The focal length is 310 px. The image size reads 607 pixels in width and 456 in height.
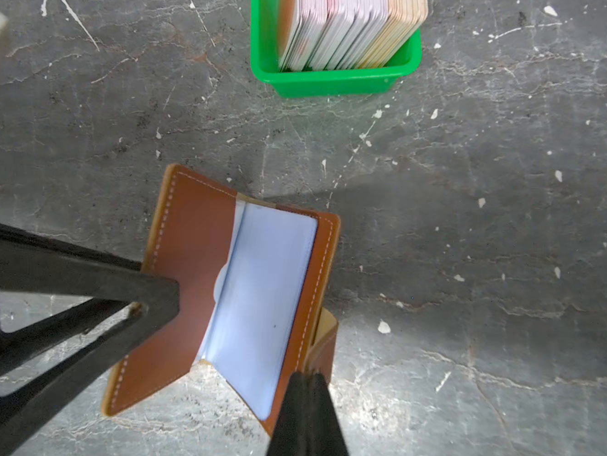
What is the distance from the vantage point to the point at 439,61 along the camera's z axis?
0.665 ft

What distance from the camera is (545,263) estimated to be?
190mm

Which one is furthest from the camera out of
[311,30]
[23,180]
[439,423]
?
[23,180]

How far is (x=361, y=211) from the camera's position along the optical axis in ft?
0.662

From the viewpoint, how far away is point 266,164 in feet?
0.686

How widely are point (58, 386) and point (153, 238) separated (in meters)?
0.055

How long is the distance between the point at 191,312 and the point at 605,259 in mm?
247

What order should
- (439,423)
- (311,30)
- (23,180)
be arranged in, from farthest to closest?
(23,180), (439,423), (311,30)

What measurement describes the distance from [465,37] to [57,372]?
0.895 feet

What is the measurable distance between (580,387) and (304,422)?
0.204m

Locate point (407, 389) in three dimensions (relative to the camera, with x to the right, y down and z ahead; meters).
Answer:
(0.064, 0.093, 0.193)

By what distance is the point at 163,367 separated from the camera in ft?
0.526

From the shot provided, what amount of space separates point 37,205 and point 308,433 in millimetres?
252

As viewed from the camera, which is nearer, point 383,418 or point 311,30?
point 311,30

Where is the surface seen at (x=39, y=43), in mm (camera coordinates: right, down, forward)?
(-202, -133, 231)

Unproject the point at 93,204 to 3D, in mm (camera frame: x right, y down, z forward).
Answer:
(-149, -16, 219)

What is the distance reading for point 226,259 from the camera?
0.176 m

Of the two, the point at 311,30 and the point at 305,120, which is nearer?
the point at 311,30

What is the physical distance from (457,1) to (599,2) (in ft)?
0.299

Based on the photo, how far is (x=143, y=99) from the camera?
220 millimetres

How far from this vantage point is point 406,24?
6.16 inches

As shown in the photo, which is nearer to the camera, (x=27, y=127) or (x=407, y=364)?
(x=407, y=364)

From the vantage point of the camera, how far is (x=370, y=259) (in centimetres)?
20.0
